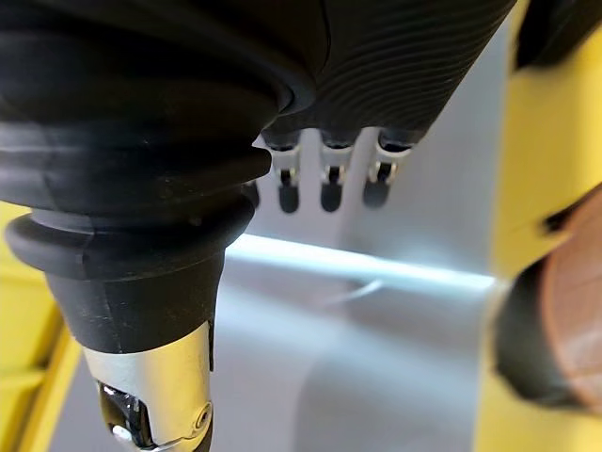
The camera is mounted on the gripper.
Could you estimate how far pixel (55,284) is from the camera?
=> about 6.0cm
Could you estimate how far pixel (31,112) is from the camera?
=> about 3.9cm
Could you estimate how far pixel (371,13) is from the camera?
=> about 5.6cm
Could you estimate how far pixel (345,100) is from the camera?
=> about 7.8cm
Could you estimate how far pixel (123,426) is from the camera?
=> about 7.8cm
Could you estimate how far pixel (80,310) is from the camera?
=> about 6.2cm
